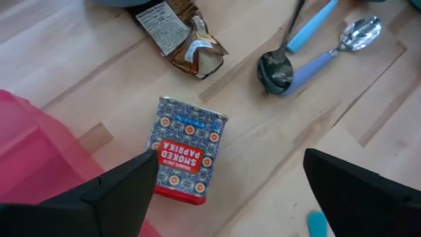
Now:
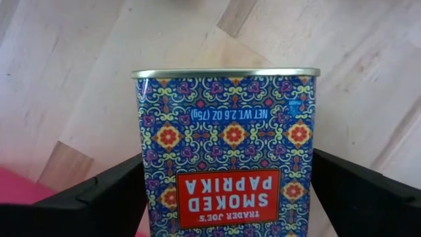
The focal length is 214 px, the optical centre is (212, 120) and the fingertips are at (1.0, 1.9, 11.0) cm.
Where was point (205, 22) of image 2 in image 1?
[193, 93]
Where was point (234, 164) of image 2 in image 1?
[186, 142]
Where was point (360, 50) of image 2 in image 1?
[259, 126]
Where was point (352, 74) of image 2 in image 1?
[254, 136]
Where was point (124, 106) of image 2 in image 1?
[142, 116]
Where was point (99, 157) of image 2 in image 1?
[117, 137]
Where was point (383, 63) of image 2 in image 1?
[269, 135]
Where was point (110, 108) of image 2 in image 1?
[134, 115]
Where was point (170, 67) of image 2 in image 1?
[175, 98]
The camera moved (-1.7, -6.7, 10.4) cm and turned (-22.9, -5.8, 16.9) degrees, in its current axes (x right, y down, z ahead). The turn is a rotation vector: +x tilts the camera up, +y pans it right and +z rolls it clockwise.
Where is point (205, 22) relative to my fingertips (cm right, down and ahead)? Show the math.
Match in image 1: (193, 93)
Lens distortion: small
Corrected for the turn = (193, 93) rotated by (22.9, 5.8, -16.9) degrees = (192, 3)
Parallax in y = 3 - 22 = -19 px
Pixels from centre = 3 - 120 = -117 px
Depth = (focal length * move down - pixels from centre * move ahead) / parallax = (214 * (-6.7) - (-117) * 10.4) / (-19) = (-1433.8 - (-1216.8)) / (-19) = -217 / (-19) = 11.4 cm
Right of the camera = (x - centre x) * depth / focal length = (205 - 212) * 11.4 / 214 = -0.4 cm
Down from the camera = (y - centre y) * depth / focal length = (22 - 120) * 11.4 / 214 = -5.2 cm
Offset = (right, down, depth) - fingertips = (-0.4, -5.2, 11.4) - (1.0, 1.9, 11.0) = (-1.4, -7.1, 0.4) cm
Would the fingertips close on that exact spot? no
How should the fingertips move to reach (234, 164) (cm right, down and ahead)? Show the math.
Match in image 1: (186, 142)
Lens distortion: small
Corrected for the turn = (186, 142) rotated by (22.9, 5.8, -16.9) degrees = (202, 60)
Parallax in y = 60 - 164 = -104 px
Pixels from centre = 60 - 120 = -60 px
Depth = (focal length * move down - pixels from centre * move ahead) / parallax = (214 * (-6.7) - (-60) * 10.4) / (-104) = (-1433.8 - (-624)) / (-104) = -809.8 / (-104) = 7.8 cm
Right of the camera = (x - centre x) * depth / focal length = (234 - 212) * 7.8 / 214 = 0.8 cm
Down from the camera = (y - centre y) * depth / focal length = (164 - 120) * 7.8 / 214 = 1.6 cm
Offset = (right, down, depth) - fingertips = (0.8, 1.6, 7.8) - (1.0, 1.9, 11.0) = (-0.2, -0.3, -3.2) cm
Would the fingertips close on that exact spot? maybe
